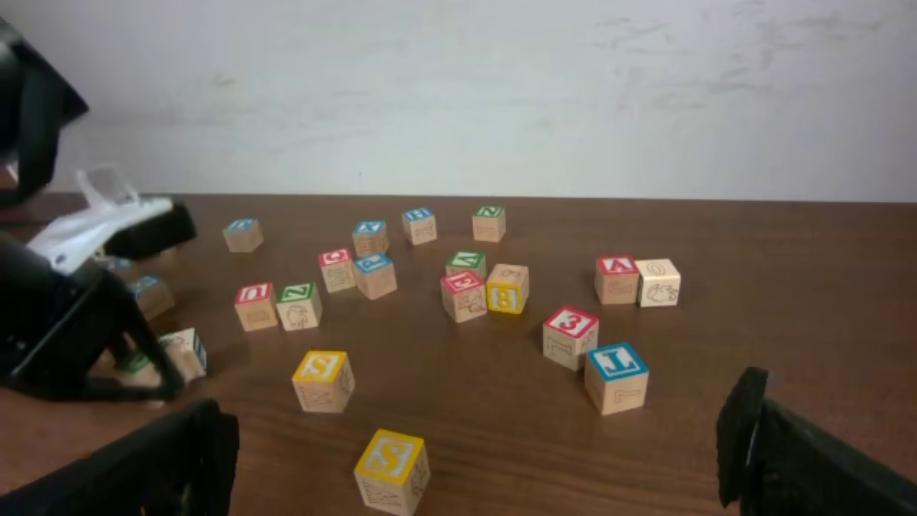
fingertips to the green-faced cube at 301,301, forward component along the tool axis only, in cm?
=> 28.0 centimeters
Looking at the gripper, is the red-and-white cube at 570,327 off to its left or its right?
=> right
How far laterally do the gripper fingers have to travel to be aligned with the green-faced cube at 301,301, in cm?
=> left: 13.5 centimeters
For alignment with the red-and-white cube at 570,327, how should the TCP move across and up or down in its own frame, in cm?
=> right: 8.3 centimeters, down: 11.5 centimeters
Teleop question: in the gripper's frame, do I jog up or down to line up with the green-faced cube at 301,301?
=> down
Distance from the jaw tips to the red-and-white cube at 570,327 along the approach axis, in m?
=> 0.214 meters
